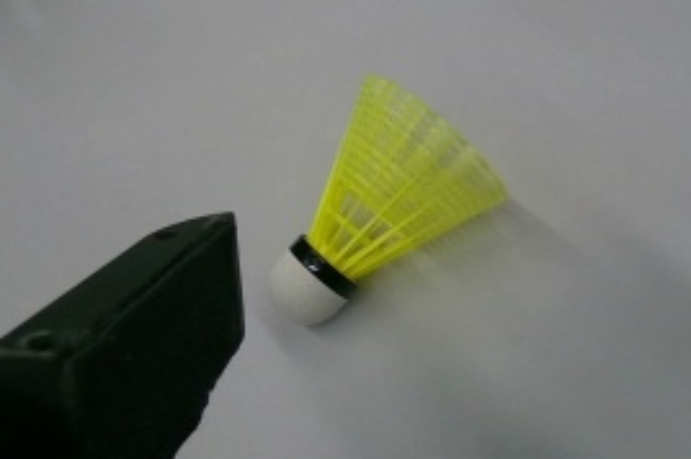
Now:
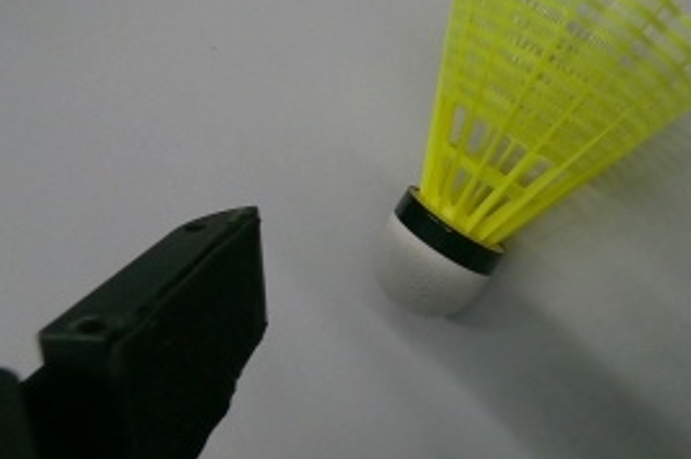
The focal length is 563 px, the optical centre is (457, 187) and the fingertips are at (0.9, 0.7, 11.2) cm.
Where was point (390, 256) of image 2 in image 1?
[282, 277]
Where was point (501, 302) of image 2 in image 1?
[353, 324]
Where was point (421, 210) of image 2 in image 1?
[307, 247]
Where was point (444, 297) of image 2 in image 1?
[315, 310]
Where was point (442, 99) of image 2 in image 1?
[332, 177]
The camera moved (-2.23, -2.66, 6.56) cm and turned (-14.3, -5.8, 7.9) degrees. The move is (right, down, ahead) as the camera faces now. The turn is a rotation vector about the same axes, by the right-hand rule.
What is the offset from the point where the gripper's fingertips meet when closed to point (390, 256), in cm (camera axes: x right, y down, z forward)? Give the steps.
In image 1: (282, 277)
Lens distortion: small
With the camera's turn undone = (282, 277) rotated by (14.3, 5.8, -7.9) degrees = (349, 154)
Parallax in y = 154 - 256 = -102 px
Pixels from centre = 154 - 187 = -33 px
Depth = (focal length * move down - pixels from centre * move ahead) / parallax = (563 * (-2.66) - (-33) * 6.56) / (-102) = (-1497.58 - (-216.48)) / (-102) = -1281.1 / (-102) = 12.6 cm
Right of the camera = (x - centre x) * depth / focal length = (390 - 457) * 12.6 / 563 = -1.5 cm
Down from the camera = (y - centre y) * depth / focal length = (256 - 187) * 12.6 / 563 = 1.5 cm
From the fingertips = (right, down, depth) - fingertips = (-1.5, 1.5, 12.6) - (0.9, 0.7, 11.2) = (-2.4, 0.8, 1.4) cm
Between the fingers? maybe
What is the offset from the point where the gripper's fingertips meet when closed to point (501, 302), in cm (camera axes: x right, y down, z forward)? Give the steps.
In image 1: (353, 324)
Lens distortion: small
With the camera's turn undone = (353, 324) rotated by (14.3, 5.8, -7.9) degrees = (423, 189)
Parallax in y = 189 - 302 = -113 px
Pixels from centre = 189 - 187 = 2 px
Depth = (focal length * move down - pixels from centre * move ahead) / parallax = (563 * (-2.66) - 2 * 6.56) / (-113) = (-1497.58 - 13.12) / (-113) = -1510.7 / (-113) = 13.4 cm
Right of the camera = (x - centre x) * depth / focal length = (501 - 457) * 13.4 / 563 = 1.0 cm
Down from the camera = (y - centre y) * depth / focal length = (302 - 187) * 13.4 / 563 = 2.7 cm
From the fingertips = (right, down, depth) - fingertips = (1.0, 2.7, 13.4) - (0.9, 0.7, 11.2) = (0.1, 2.0, 2.2) cm
Between the fingers? no
